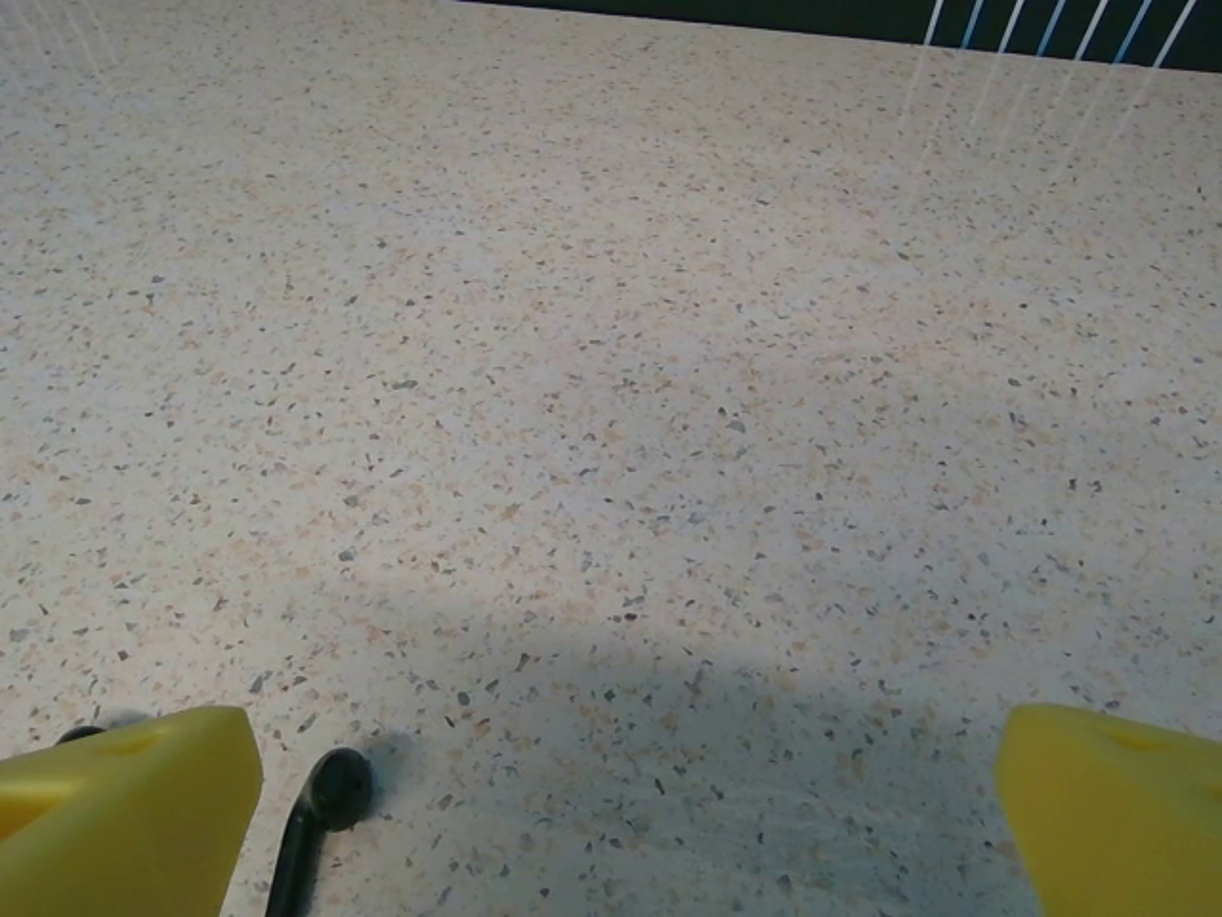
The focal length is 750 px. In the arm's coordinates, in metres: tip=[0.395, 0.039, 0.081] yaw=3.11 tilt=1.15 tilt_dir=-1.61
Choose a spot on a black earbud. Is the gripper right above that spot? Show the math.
Black earbud: at (325, 793)
Spot straight below the gripper: (615, 869)
Error right in the picture ≈ -0.058 m
Error up in the picture ≈ 0.011 m
Picture right, in the arm's axes = (cos(yaw), sin(yaw)) = (cos(3.11), sin(3.11)) = (-1.000, 0.032)
Picture up, in the arm's axes = (-sin(yaw), cos(yaw)) = (-0.032, -1.000)
Move = error right · picture right + error up · picture up = -0.058 · (-1.000, 0.032) + 0.011 · (-0.032, -1.000) = (0.058, -0.013) m
Goal = tip + move = (0.395, 0.039) + (0.058, -0.013) = (0.453, 0.026) m
Distance to move = √(0.058² + (-0.013)²) = 0.059 m
Lined up (within 0.02 m)? 0.059 ≥ 0.02, so no
